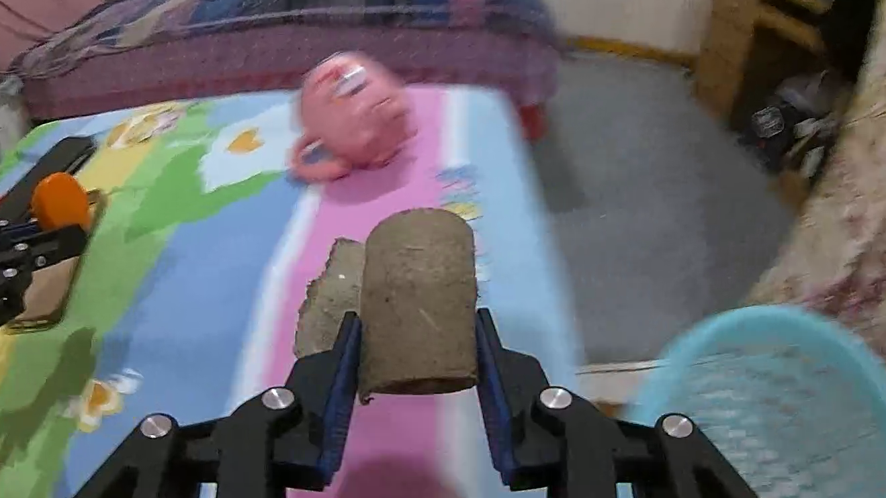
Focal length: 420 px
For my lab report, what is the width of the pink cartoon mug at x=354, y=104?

0.082 meters or so.

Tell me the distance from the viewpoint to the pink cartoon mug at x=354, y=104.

0.284 meters or so.

